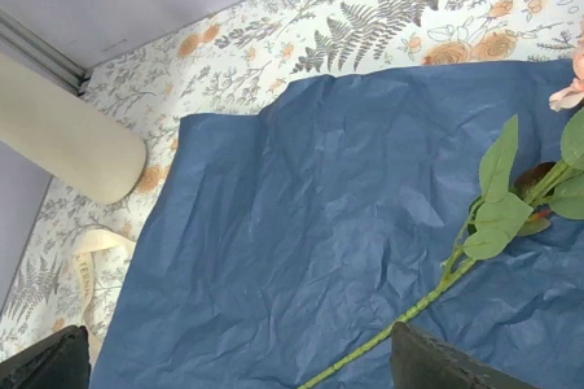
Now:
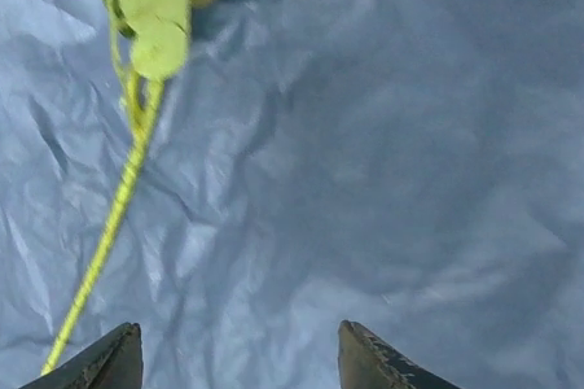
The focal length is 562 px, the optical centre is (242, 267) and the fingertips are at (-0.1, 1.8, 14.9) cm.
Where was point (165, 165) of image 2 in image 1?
[446, 309]
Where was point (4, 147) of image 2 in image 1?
[354, 257]
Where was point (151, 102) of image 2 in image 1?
[462, 269]
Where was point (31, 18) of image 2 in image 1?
[413, 203]
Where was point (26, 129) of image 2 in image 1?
[374, 253]
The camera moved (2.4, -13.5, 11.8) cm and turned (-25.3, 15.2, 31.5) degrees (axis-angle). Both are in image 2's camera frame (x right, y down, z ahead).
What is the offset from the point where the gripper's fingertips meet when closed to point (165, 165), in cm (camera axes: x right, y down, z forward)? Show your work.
In image 1: (446, 309)
Lens distortion: small
Corrected for the turn = (446, 309) rotated by (25.3, -15.2, -31.5) degrees = (227, -13)
Parallax in y = -13 - 165 = -178 px
Pixels from centre = -13 - 267 = -280 px
Depth = (focal length * move down - pixels from centre * move ahead) / parallax = (562 * (-13.5) - (-280) * 11.8) / (-178) = (-7587 - (-3304)) / (-178) = -4283 / (-178) = 24.1 cm
Right of the camera = (x - centre x) * depth / focal length = (165 - 242) * 24.1 / 562 = -3.3 cm
Down from the camera = (y - centre y) * depth / focal length = (165 - 267) * 24.1 / 562 = -4.4 cm
From the fingertips = (right, down, depth) - fingertips = (-3.3, -4.4, 24.1) - (-0.1, 1.8, 14.9) = (-3.2, -6.2, 9.2) cm
Would the fingertips close on that exact spot? no
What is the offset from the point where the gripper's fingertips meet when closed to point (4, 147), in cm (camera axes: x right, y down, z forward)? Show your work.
In image 1: (354, 257)
Lens distortion: small
Corrected for the turn = (354, 257) rotated by (25.3, -15.2, -31.5) degrees = (115, -21)
Parallax in y = -21 - 147 = -168 px
Pixels from centre = -21 - 267 = -288 px
Depth = (focal length * move down - pixels from centre * move ahead) / parallax = (562 * (-13.5) - (-288) * 11.8) / (-168) = (-7587 - (-3398.4)) / (-168) = -4188.6 / (-168) = 24.9 cm
Right of the camera = (x - centre x) * depth / focal length = (4 - 242) * 24.9 / 562 = -10.5 cm
Down from the camera = (y - centre y) * depth / focal length = (147 - 267) * 24.9 / 562 = -5.3 cm
From the fingertips = (right, down, depth) - fingertips = (-10.5, -5.3, 24.9) - (-0.1, 1.8, 14.9) = (-10.4, -7.1, 10.0) cm
Would the fingertips close on that exact spot? no
